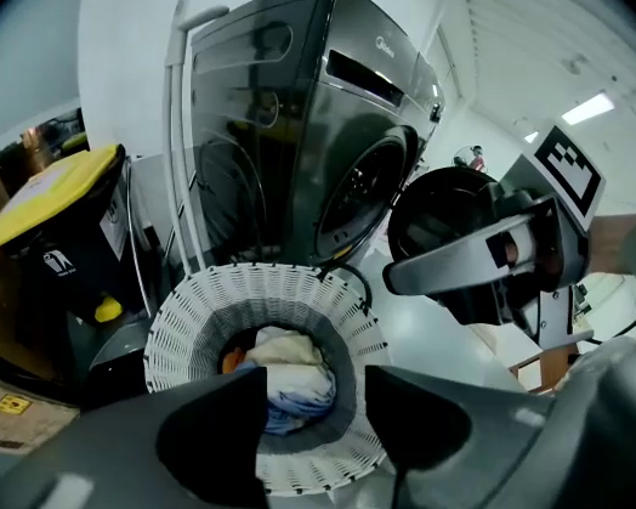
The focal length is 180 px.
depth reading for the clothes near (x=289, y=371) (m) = 0.379
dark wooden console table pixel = not in view
